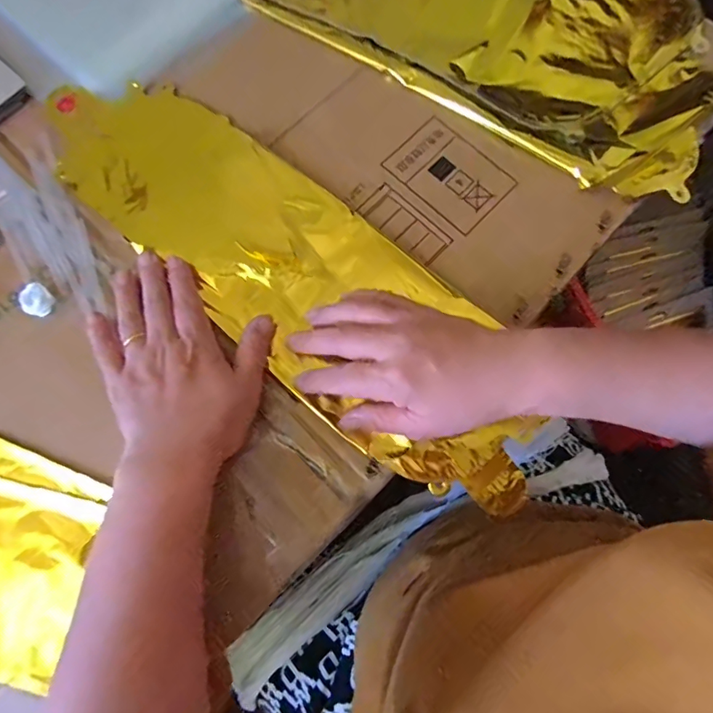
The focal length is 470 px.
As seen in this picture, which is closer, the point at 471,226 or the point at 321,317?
the point at 321,317

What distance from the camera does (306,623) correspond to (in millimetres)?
486

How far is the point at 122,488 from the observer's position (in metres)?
0.271

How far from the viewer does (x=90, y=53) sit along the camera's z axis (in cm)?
57.4

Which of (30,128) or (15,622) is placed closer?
(15,622)

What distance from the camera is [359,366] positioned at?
29.1 centimetres

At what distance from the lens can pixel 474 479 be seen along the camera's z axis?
32.2cm

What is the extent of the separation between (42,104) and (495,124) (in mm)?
382

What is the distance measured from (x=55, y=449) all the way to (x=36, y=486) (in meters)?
0.026

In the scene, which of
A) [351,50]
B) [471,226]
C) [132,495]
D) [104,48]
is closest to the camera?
[132,495]

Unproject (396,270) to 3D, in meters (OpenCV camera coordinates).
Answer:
(0.030, -0.064, 0.350)

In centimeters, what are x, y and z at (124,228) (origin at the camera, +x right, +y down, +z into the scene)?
(-17.7, -9.8, 35.9)

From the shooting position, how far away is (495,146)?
38.1cm

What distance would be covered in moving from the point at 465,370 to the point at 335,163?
0.684ft

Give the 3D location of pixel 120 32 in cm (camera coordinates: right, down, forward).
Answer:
(-29.1, -40.0, 57.9)

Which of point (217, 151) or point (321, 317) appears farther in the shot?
point (217, 151)

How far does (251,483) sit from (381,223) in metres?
0.216

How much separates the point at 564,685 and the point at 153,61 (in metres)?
0.752

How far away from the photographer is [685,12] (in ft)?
1.351

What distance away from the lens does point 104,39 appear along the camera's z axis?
0.575 metres

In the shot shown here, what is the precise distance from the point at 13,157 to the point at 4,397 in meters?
0.200

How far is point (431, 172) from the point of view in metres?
0.379

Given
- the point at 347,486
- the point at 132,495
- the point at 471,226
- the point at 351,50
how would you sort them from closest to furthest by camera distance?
the point at 132,495, the point at 347,486, the point at 471,226, the point at 351,50
